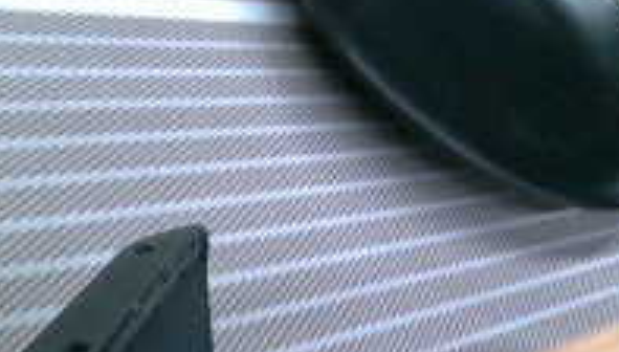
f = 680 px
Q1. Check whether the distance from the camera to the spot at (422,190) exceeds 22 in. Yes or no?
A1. no

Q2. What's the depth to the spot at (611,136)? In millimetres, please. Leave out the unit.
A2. 307

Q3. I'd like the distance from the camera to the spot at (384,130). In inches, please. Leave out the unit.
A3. 10.4

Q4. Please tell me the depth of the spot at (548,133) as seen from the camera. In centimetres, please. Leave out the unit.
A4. 29.7

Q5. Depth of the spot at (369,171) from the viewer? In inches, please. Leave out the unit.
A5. 9.7

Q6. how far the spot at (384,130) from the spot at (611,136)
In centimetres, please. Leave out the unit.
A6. 11.9

